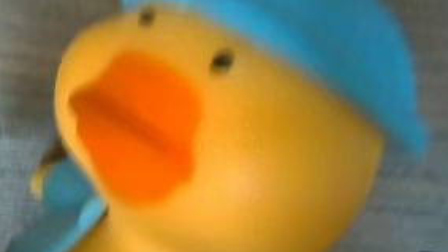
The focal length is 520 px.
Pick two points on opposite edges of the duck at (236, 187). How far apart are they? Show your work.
Real size ≈ 4.4 cm
Opposite edges: (58, 135), (352, 221)
Size in the image = √((352 − 58)² + (221 − 135)²) = 306 px
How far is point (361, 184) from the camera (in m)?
0.07
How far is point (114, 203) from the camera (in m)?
0.07
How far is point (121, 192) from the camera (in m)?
0.07
